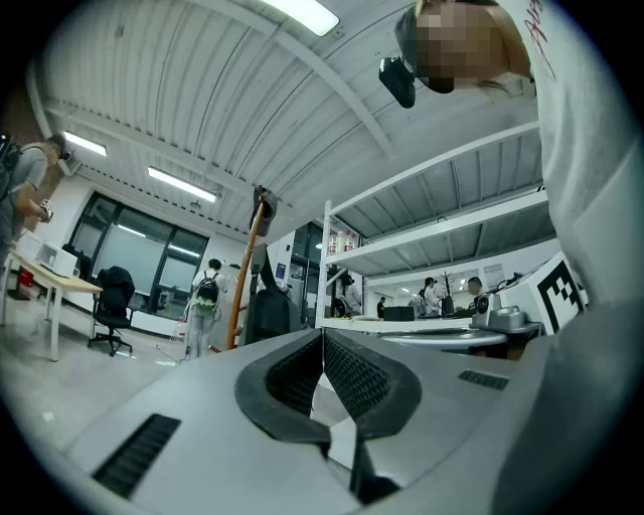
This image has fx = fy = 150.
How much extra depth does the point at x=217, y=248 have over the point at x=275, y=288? Approx. 268 centimeters.
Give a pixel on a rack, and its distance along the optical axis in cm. x=242, y=285, 64 centimeters
